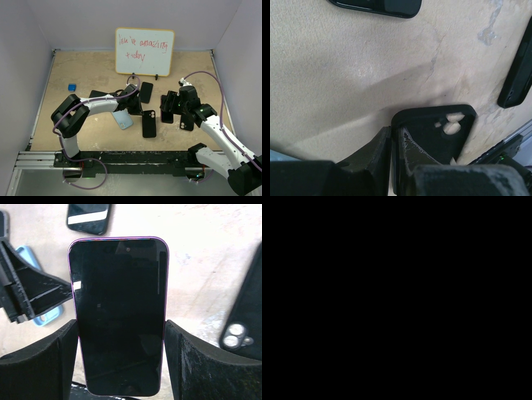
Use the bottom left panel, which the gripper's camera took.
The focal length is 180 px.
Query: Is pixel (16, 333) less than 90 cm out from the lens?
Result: yes
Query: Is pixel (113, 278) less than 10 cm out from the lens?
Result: no
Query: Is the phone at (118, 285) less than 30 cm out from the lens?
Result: yes
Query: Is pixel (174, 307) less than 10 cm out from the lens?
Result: no
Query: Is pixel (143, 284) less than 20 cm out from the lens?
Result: yes
